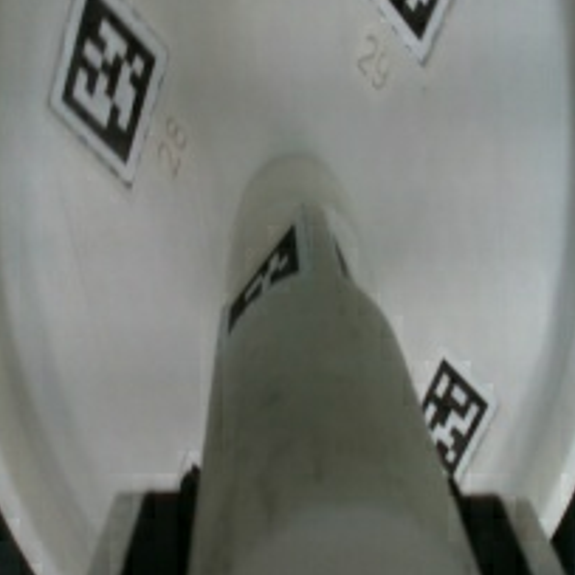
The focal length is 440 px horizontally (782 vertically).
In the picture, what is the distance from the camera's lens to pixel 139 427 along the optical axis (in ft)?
0.50

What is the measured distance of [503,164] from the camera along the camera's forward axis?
0.14 metres

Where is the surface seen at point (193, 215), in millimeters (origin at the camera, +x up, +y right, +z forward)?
(13, -29, 138)

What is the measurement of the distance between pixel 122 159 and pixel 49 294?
0.04 metres

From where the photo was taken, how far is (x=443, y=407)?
0.16m

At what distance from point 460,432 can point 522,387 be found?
0.02 metres

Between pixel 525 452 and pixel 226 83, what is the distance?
12.6 centimetres

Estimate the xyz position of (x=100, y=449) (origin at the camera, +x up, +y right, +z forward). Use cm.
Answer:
(-3.1, -6.4, 15.5)

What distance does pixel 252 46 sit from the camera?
0.13 meters

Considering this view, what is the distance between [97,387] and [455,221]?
0.12m

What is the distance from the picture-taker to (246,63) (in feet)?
0.42

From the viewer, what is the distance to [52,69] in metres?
0.13

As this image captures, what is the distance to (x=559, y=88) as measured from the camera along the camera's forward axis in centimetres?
13.2

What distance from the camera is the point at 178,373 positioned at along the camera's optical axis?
15.0cm

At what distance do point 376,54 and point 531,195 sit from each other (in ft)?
0.18

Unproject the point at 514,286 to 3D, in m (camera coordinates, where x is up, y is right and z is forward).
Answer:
(0.000, 0.075, 0.147)

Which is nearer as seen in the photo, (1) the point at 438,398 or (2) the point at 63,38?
(2) the point at 63,38

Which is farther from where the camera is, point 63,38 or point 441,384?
point 441,384

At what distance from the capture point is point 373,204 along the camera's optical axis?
139 mm

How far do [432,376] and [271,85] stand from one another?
0.08m
